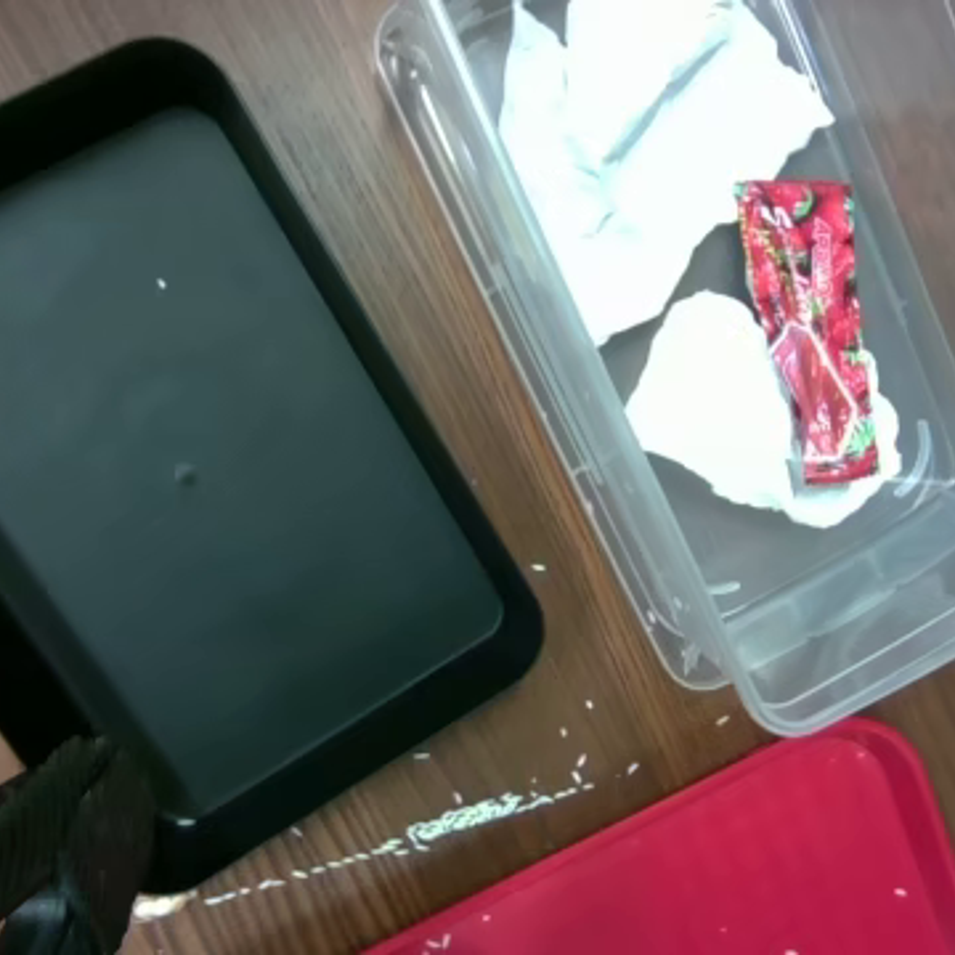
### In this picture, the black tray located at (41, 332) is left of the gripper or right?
left

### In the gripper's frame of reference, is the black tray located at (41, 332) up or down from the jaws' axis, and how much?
2.2cm down

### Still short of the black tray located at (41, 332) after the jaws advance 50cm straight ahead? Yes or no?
no

